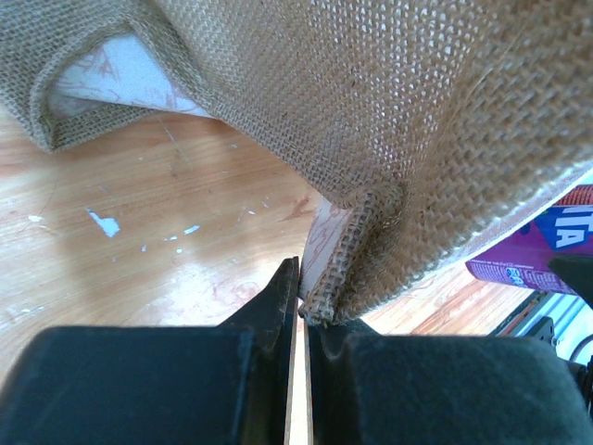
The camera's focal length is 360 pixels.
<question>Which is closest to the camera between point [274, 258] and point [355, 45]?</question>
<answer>point [355, 45]</answer>
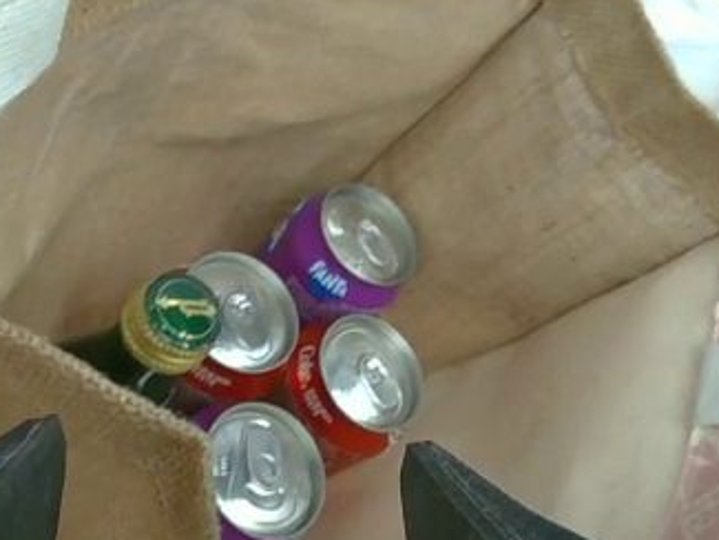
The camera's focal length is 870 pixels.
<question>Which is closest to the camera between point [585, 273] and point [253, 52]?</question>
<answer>point [253, 52]</answer>
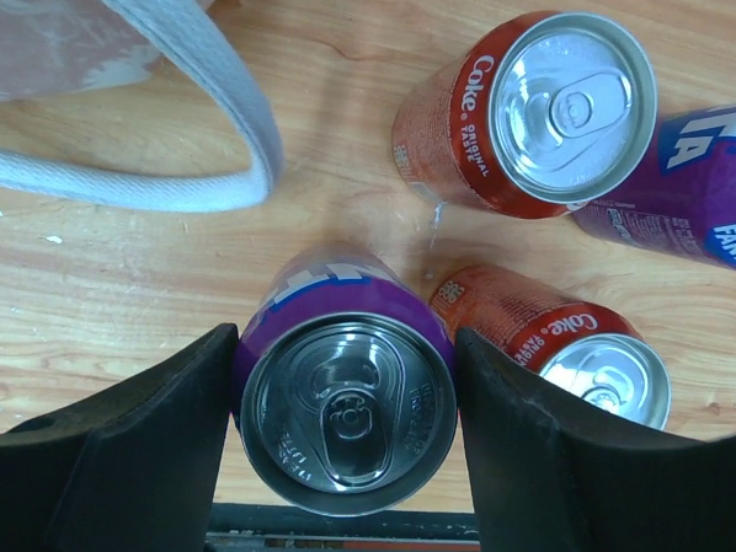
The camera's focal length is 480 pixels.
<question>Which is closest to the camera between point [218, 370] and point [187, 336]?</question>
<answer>point [218, 370]</answer>
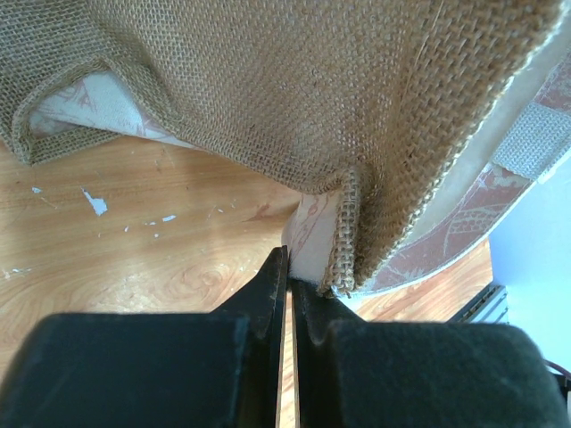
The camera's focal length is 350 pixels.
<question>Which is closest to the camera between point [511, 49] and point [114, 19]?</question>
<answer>point [511, 49]</answer>
